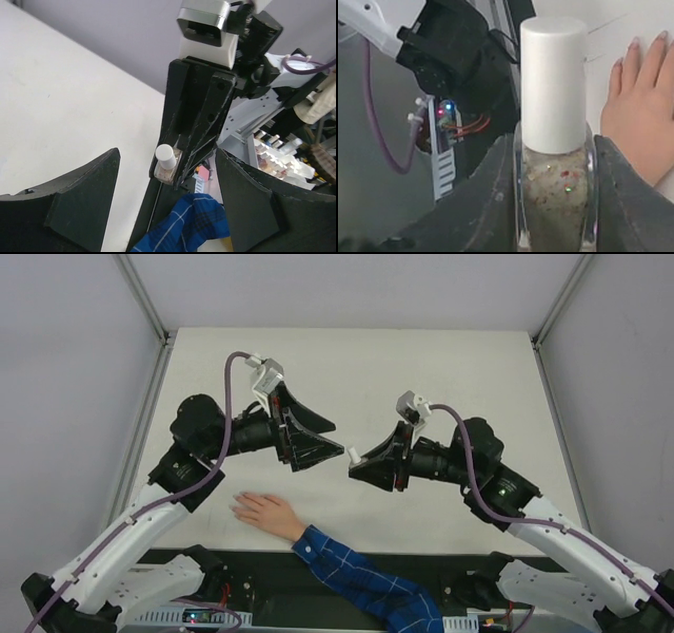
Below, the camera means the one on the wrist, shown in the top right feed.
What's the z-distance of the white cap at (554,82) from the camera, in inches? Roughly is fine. It's about 5 in away.
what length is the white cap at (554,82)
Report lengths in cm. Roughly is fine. around 3 cm
